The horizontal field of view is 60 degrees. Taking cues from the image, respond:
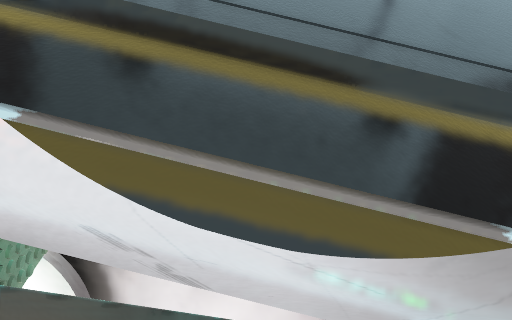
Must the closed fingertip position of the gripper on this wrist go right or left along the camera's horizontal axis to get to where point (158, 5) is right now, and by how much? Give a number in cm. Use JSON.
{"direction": "left", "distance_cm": 1.6}

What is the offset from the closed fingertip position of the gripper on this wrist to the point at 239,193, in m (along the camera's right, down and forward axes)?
(-0.004, -0.004, -0.113)

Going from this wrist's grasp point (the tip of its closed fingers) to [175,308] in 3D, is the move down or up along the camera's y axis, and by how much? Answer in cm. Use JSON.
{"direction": "down", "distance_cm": 8.3}

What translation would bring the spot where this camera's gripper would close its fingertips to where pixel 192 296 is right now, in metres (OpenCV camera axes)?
(-0.040, 0.075, 0.113)

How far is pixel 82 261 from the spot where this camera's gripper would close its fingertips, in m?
0.165

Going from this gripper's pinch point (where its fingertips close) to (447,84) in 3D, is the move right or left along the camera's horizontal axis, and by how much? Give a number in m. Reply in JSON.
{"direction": "right", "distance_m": 0.021}

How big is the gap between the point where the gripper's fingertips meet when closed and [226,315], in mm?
144

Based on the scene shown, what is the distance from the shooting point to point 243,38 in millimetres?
56

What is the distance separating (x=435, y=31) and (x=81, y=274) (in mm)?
253

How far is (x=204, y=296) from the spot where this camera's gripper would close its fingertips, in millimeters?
139

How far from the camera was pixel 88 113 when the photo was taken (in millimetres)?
44

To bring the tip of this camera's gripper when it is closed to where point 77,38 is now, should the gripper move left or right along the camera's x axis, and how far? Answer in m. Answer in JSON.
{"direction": "left", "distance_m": 0.024}

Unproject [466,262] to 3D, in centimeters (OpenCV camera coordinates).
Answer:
(0.9, 0.4, 1.8)

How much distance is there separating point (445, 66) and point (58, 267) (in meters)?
0.233

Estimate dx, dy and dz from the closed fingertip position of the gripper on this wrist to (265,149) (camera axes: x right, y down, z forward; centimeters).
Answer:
(-0.1, -0.8, -10.8)

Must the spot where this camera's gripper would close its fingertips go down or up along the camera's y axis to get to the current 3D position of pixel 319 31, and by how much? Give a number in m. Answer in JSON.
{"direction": "up", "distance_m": 0.026}

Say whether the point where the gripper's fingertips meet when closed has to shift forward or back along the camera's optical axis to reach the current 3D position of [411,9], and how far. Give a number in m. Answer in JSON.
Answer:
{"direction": "back", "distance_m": 0.073}

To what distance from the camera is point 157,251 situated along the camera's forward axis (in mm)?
24

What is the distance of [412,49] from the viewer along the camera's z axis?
0.067m

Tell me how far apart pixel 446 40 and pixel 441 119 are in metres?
0.024
